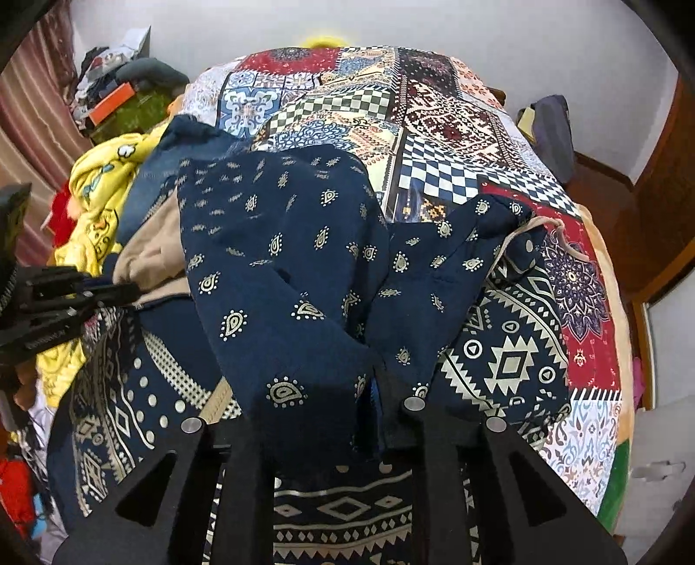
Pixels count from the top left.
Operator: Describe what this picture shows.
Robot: Black gripper jaws are at a pile of clothes, including navy fabric with a pale paisley print, on a bed with a colourful patchwork-patterned cover.
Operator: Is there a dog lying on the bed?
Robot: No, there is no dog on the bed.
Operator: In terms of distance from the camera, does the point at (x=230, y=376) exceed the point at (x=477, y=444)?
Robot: Yep
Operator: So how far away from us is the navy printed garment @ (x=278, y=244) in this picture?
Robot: 14.0 cm
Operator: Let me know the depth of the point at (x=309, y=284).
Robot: 12.7 cm
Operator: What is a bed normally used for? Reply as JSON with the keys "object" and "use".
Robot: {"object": "bed", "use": "sleeping or resting on"}
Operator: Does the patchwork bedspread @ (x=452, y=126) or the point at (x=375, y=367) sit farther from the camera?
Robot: The patchwork bedspread @ (x=452, y=126)
